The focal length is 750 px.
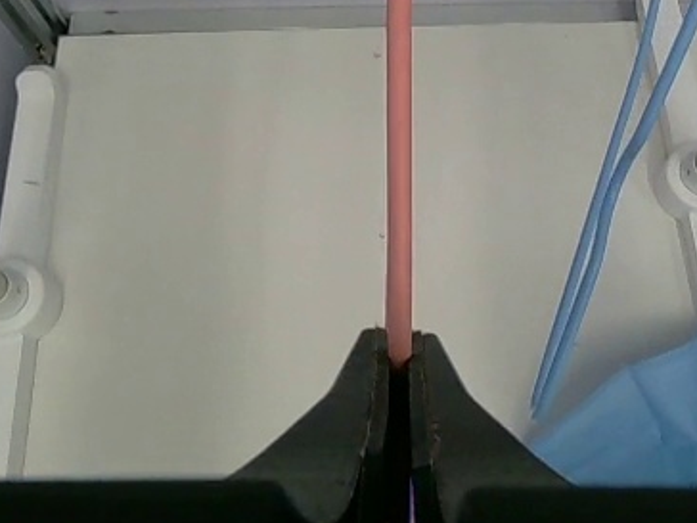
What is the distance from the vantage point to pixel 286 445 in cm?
9.1

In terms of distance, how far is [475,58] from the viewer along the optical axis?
0.609 m

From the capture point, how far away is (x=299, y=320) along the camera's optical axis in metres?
0.547

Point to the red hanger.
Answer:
(399,73)

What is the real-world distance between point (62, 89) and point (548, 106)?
39.2 cm

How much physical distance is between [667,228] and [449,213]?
6.56 inches

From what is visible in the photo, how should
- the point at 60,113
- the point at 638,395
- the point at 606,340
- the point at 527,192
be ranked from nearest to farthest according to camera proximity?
the point at 638,395 → the point at 606,340 → the point at 527,192 → the point at 60,113

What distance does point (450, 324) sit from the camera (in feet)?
1.763

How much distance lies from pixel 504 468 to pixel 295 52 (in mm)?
581

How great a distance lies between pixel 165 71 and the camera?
62.5cm

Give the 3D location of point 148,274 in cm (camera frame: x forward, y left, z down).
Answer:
(56.7, 14.7, 1.0)

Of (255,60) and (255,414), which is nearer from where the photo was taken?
(255,414)

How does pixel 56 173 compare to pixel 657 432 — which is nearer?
pixel 657 432

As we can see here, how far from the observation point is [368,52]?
617 mm

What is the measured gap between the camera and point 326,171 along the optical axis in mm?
585

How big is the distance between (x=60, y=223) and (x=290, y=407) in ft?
0.750

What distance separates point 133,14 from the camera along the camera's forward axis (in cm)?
65.0

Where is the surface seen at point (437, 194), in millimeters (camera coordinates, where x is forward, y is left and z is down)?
(572, -69, -52)
